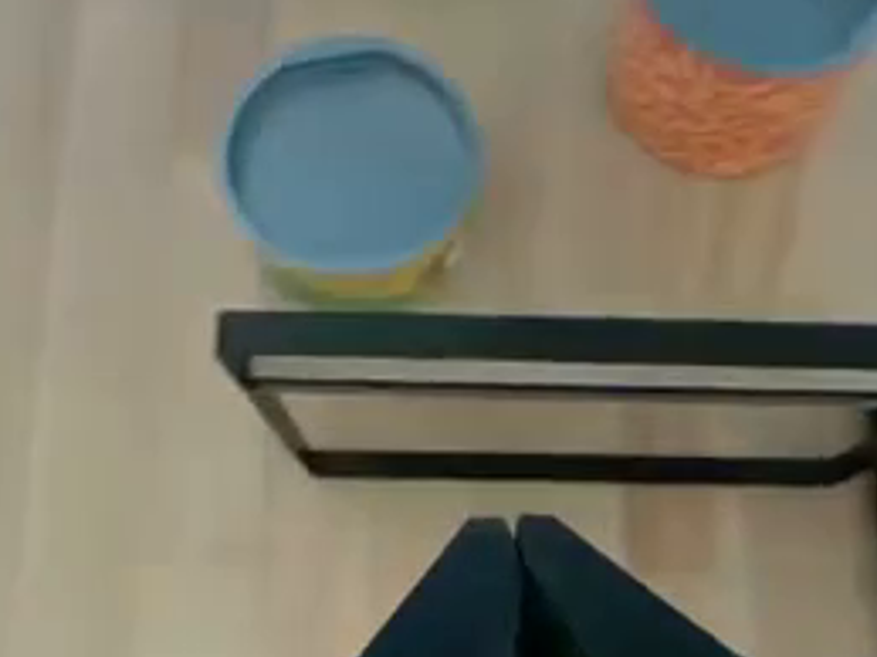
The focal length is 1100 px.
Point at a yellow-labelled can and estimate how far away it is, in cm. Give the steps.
Location: (353, 167)
Edge pixels: (353, 42), (353, 303)
Size in the image = 303 - 42 = 261 px
Physical size ~ 6.8 cm
Depth = focal length * physical size / size in the image = 1100 * 6.8 / 261 = 28.7 cm
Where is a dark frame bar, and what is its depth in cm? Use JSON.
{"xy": [641, 364], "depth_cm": 25.8}
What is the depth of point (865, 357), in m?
0.255
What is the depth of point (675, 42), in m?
0.255
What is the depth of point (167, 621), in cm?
42.0
